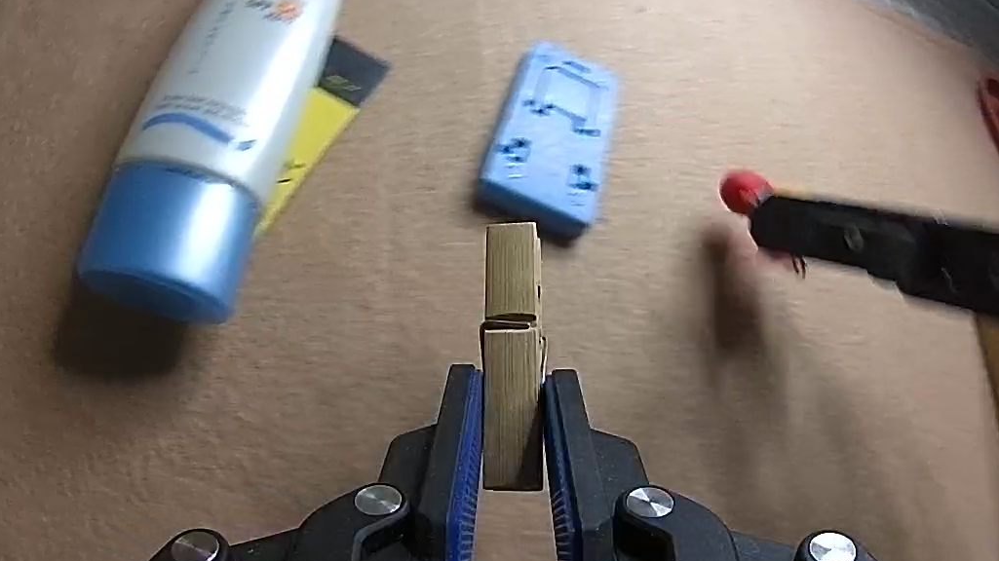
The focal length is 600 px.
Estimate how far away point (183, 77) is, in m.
0.141
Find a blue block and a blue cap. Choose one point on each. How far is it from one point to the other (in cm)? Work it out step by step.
Blue block: at (544, 170), depth ~ 19.0 cm
Blue cap: at (170, 236), depth ~ 12.1 cm
Difference across the image ~ 9.1 cm
Depth difference = 19.0 - 12.1 = 6.9 cm
Straight-line distance = sqrt(difference across the image**2 + depth difference**2) = sqrt(9.1**2 + 6.9**2) = 11.4 cm
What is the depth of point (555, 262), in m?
0.185
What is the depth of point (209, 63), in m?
0.145
